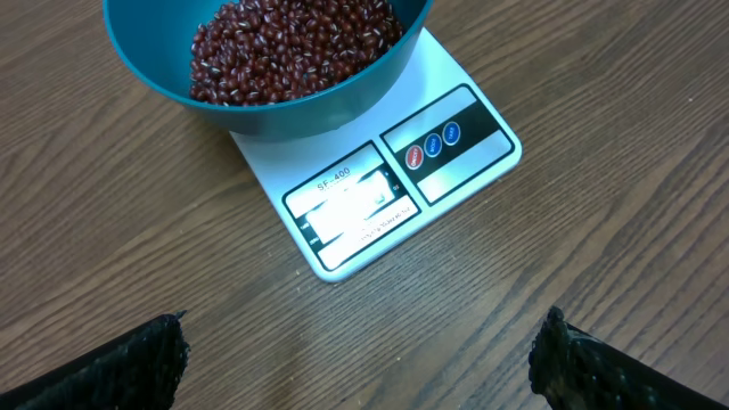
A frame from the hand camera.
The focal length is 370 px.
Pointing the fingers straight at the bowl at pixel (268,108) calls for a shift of 40 mm left and 41 mm up.
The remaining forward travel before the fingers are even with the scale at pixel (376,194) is 138 mm.
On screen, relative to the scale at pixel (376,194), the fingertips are lower.
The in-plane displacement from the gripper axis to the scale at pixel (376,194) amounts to 7 mm right and 21 mm down.
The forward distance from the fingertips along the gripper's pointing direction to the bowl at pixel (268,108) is 86 mm.
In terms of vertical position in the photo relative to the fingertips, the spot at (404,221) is further up.
